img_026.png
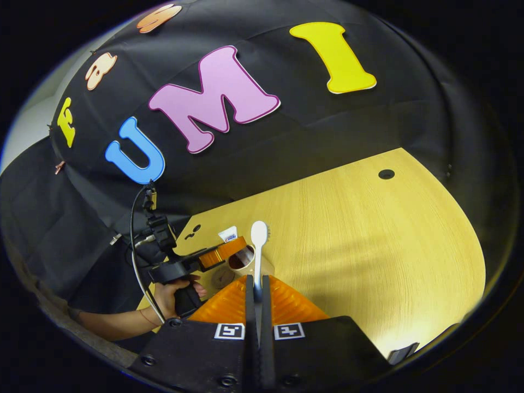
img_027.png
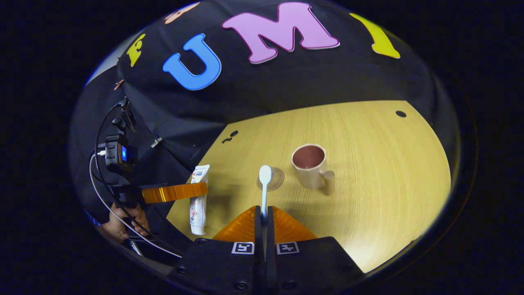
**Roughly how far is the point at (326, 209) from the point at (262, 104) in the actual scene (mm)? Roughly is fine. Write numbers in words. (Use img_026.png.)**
three hundred eighty-nine millimetres

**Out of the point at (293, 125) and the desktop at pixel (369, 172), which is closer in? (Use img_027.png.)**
the desktop at pixel (369, 172)

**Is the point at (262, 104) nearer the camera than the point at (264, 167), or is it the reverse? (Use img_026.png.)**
the point at (262, 104)

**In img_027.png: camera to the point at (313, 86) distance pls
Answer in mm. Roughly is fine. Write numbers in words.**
four hundred sixty-one millimetres

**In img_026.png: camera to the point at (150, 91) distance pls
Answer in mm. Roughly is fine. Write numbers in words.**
three hundred ninety-nine millimetres

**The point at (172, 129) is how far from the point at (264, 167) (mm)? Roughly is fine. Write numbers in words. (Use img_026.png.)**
three hundred sixty-nine millimetres

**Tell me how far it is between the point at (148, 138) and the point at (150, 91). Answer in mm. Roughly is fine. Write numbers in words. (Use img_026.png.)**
two hundred ten millimetres

